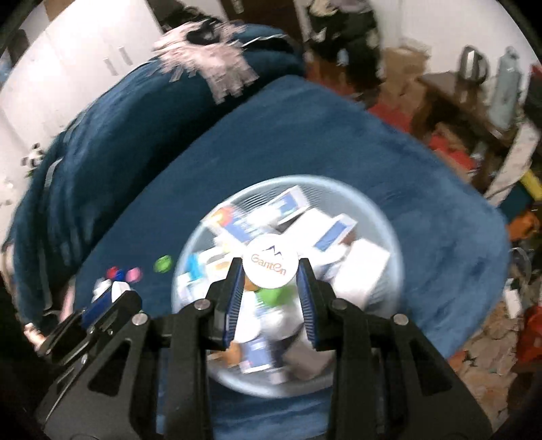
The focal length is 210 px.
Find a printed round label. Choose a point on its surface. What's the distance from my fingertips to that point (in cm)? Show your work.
Where the fingertips would meet: pixel (269, 273), depth ≈ 12.9 cm
Printed round label: pixel (270, 259), depth ≈ 11.5 cm
Ahead = object depth - fingertip depth = 11.5 - 12.9 = -1.4 cm
Right of the fingertips ≈ 0.0 cm
Down from the fingertips ≈ -1.2 cm
Distance = √(ahead² + right² + down²) = √((-1.4)² + 0.0² + (-1.2)²) = 1.8 cm
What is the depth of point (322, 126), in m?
0.434
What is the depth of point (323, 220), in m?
0.230
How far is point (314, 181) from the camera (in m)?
0.252
